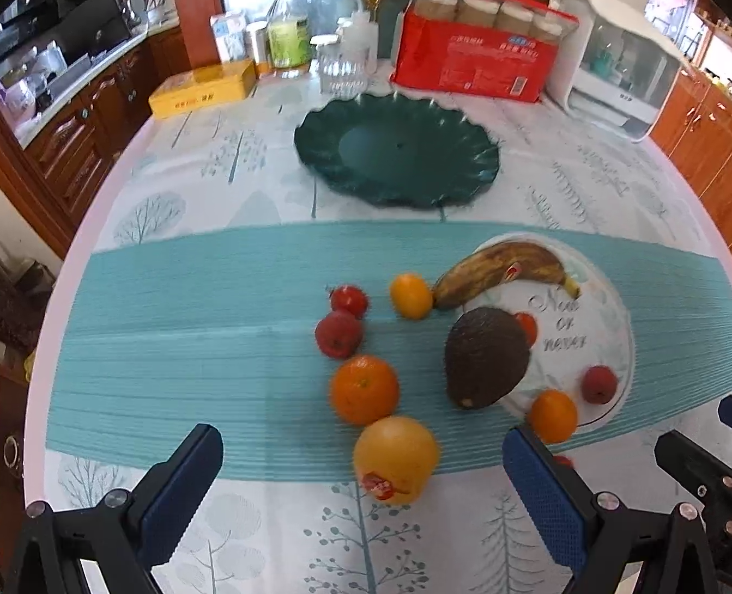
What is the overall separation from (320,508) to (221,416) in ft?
0.323

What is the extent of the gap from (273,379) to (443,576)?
0.192 m

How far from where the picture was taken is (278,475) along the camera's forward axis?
0.201 metres

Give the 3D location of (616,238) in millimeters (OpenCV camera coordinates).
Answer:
(319, -84, 338)

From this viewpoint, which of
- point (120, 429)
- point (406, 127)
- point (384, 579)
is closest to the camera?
point (384, 579)

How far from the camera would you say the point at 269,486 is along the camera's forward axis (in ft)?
0.645

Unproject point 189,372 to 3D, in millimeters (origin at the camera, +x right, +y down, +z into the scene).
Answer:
(-141, 58, 236)

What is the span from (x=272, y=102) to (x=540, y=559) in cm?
65.2

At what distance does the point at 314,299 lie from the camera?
0.898 feet

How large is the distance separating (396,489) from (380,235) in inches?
8.69

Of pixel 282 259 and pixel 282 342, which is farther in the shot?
pixel 282 259

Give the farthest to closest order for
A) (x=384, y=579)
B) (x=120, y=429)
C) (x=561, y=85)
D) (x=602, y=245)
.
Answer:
1. (x=561, y=85)
2. (x=602, y=245)
3. (x=120, y=429)
4. (x=384, y=579)

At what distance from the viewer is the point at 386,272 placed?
29.0 centimetres

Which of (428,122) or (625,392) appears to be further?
(428,122)

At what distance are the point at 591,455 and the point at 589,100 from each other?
25.06 inches

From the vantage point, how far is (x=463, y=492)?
0.199m

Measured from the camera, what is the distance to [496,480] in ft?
0.664

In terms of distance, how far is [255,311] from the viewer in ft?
0.872

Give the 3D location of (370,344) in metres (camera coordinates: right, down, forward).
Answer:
(0.004, 0.036, 0.254)

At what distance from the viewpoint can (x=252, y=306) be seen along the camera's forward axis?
268mm

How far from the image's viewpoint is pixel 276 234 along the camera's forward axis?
1.013 ft

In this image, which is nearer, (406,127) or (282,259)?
(282,259)

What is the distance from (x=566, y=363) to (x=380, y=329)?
0.548ft
